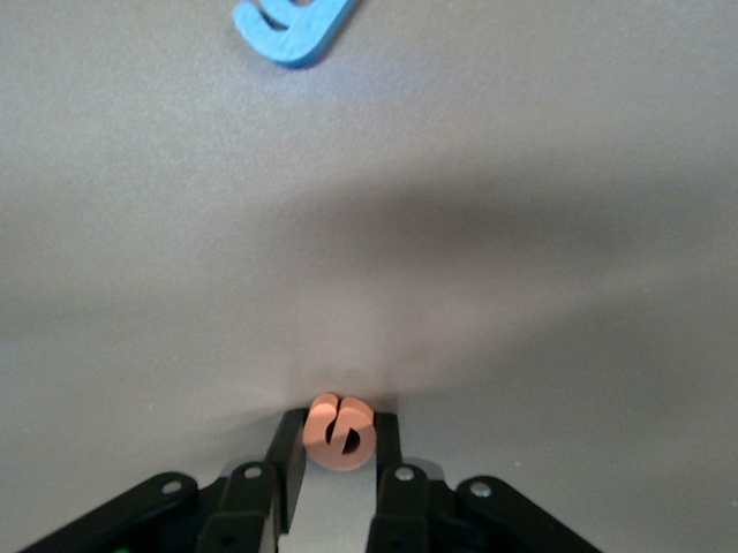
Prompt: The point at x=28, y=279 is less than 19 centimetres from camera, true? Write 1 for yes and 0 for no.
Response: 1

Prompt: For this image, determine the depth of the point at x=556, y=384. Use centimetres. Roughly is fine. Tell me briefly.
Response: It's roughly 15 centimetres from the lens.

Prompt: Distance of the point at x=471, y=388 from the lens? Use centimetres. Roughly is fine. Tell me briefly.
Response: Estimated at 15 centimetres.

Prompt: Please identify which of the point at x=22, y=479 and the point at x=677, y=245 is nearest the camera. Tell me briefly.
Response: Closer: the point at x=677, y=245

Prompt: What's the distance from my viewpoint to the point at x=374, y=495? Use centimetres. Roughly is fine. Tell me briefly.
Response: The point at x=374, y=495 sits about 17 centimetres away.

Prompt: How far apart are the point at x=677, y=245 and the point at x=22, y=479 in real space, point to point? Use centimetres. Roughly is fine. Tell me briefly.
Response: The distance is about 25 centimetres.

Prompt: Tell me if the point at x=722, y=348 is beyond 20 centimetres from the camera. Write 1 for yes and 0 for no.
Response: 0

Prompt: Any idea how far the point at x=471, y=388 is from the point at x=722, y=348? Use centimetres. Roughly is fine. Tell me briefly.
Response: Roughly 8 centimetres.

